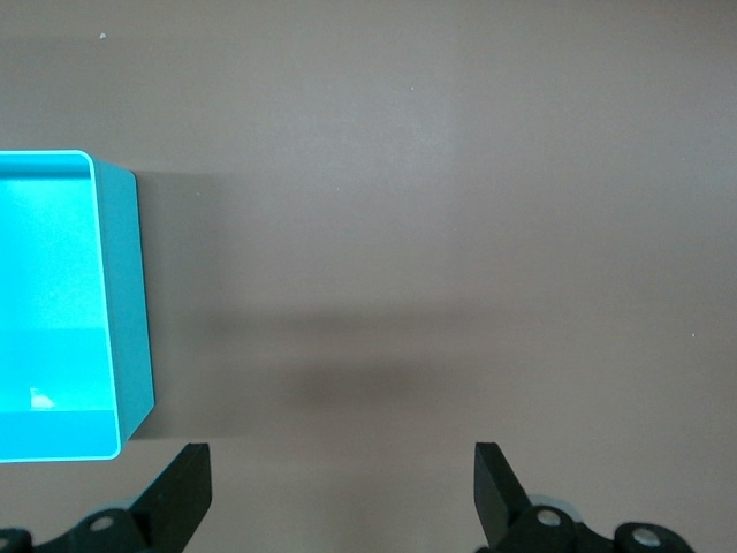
When you look at this photo, can you tell me which of the two, the point at (91,431) or the point at (90,160), is positioned farther away from the camera that took it?
Answer:
point at (91,431)
